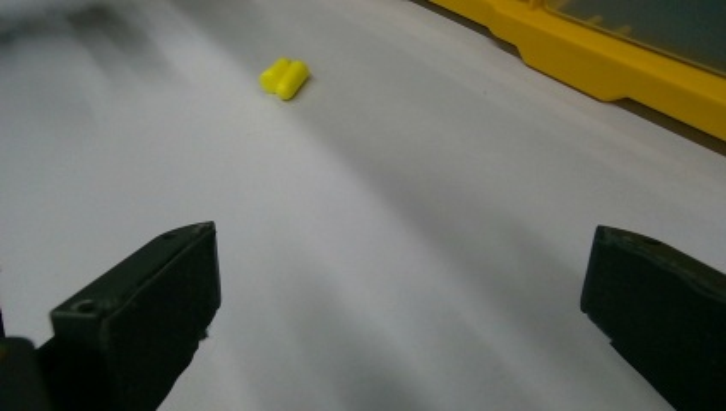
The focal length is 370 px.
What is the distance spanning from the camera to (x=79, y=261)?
0.169 m

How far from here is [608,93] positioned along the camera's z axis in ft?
0.602

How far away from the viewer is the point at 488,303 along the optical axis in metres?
0.136

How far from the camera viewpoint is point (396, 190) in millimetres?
171

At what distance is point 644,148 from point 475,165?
0.077m

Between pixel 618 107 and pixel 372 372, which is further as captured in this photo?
pixel 618 107

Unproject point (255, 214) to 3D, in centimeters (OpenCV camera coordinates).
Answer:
(-4.9, 0.4, 17.3)

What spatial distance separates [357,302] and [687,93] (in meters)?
0.165

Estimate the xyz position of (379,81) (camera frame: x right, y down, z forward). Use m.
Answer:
(0.010, -0.074, 0.221)

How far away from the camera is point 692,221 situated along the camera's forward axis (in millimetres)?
145

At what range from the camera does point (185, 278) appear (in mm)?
73

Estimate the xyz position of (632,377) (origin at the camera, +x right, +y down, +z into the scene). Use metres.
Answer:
(0.085, 0.054, 0.116)

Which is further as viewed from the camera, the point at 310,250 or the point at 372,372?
the point at 310,250

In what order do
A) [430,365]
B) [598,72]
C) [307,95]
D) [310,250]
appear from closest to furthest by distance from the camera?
[430,365] → [310,250] → [598,72] → [307,95]

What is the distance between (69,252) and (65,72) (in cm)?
17.4

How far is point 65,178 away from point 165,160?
56 mm

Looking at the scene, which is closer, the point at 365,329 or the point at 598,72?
the point at 365,329

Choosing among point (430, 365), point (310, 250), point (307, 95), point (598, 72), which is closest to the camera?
point (430, 365)

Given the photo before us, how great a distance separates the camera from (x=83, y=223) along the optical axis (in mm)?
182

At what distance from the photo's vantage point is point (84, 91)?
25.3 cm

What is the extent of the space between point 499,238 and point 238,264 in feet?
0.357

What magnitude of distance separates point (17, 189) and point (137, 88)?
0.092 meters

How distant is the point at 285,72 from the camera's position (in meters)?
0.220
